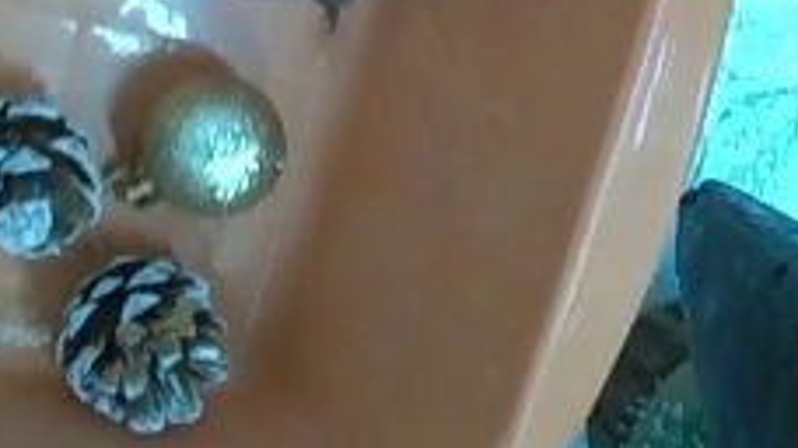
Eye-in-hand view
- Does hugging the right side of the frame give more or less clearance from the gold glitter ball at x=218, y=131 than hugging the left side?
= more
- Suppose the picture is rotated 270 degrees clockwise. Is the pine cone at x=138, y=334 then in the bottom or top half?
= bottom
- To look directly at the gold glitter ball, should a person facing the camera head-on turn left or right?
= right
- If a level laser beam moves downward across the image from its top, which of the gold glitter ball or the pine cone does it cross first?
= the gold glitter ball
